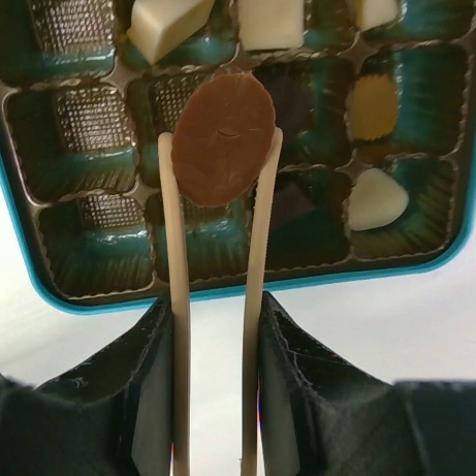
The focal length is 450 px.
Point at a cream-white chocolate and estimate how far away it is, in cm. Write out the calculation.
Location: (380, 196)
Edge pixels: (363, 230), (390, 177)
Size in the image = sqrt((390 - 363)**2 + (230 - 177)**2) = 59 px
Real size ~ 2.8 cm
Depth = focal length * real size / size in the image = 450 * 2.8 / 59 = 21.4 cm
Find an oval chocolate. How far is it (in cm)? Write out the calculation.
Location: (225, 126)
Edge pixels: (193, 201), (251, 75)
Size in the image = sqrt((251 - 193)**2 + (201 - 75)**2) = 139 px
Real size ~ 3.5 cm
Depth = focal length * real size / size in the image = 450 * 3.5 / 139 = 11.3 cm
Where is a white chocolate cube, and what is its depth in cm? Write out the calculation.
Location: (158, 26)
Edge pixels: (127, 32), (196, 32)
Size in the image = 196 - 127 = 69 px
Real size ~ 2.7 cm
Depth = focal length * real size / size in the image = 450 * 2.7 / 69 = 17.6 cm
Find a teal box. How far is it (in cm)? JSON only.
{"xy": [80, 105], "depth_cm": 19.9}
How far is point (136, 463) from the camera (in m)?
0.064
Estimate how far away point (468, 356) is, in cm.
29.1
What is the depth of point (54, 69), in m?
0.164
